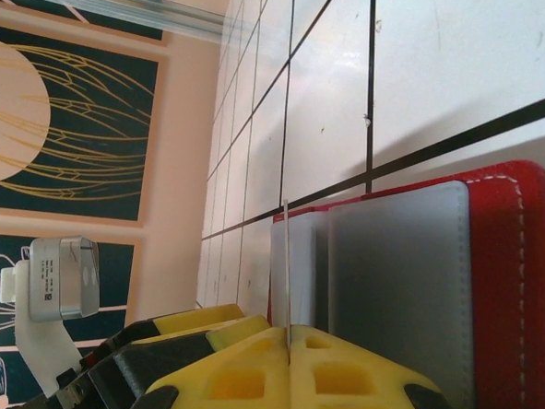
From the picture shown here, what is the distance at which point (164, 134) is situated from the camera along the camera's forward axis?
0.681m

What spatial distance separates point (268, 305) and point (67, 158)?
0.569m

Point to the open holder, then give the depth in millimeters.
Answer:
[516,292], 62 millimeters

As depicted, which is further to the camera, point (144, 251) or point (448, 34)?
point (144, 251)

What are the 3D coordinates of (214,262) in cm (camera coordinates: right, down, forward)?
(-7.2, 7.1, 45.2)

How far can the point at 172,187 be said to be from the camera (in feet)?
2.191

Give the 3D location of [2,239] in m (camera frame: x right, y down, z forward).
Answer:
(-0.433, 0.056, 0.588)

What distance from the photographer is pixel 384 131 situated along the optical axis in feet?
0.400

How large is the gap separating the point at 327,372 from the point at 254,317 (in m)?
0.107

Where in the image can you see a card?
[287, 264]

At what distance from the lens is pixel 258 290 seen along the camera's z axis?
0.245m

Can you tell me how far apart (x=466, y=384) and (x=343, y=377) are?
2.4cm

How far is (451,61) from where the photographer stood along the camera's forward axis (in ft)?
0.312

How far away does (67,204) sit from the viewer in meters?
0.621

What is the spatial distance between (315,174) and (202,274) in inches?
16.17

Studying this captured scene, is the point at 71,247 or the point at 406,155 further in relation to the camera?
the point at 71,247

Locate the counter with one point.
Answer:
[429,71]

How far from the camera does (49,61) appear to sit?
645mm

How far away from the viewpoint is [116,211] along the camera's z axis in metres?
0.641

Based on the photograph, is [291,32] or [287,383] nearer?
[287,383]
